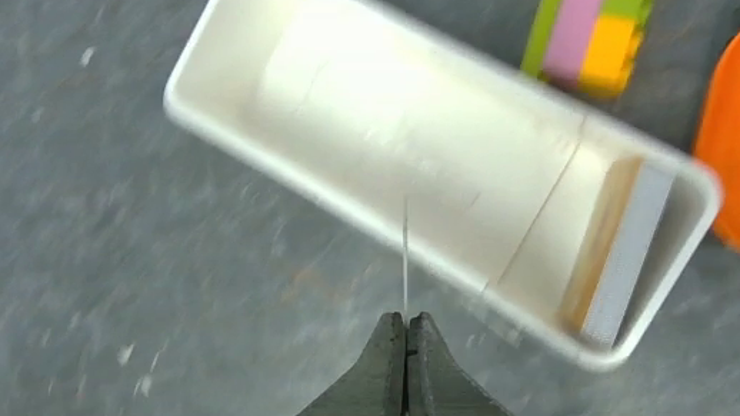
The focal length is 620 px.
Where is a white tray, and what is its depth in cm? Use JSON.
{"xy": [356, 103], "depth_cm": 36.9}
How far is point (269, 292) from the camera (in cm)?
38.2
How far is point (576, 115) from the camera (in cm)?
28.4
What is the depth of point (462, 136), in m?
0.35
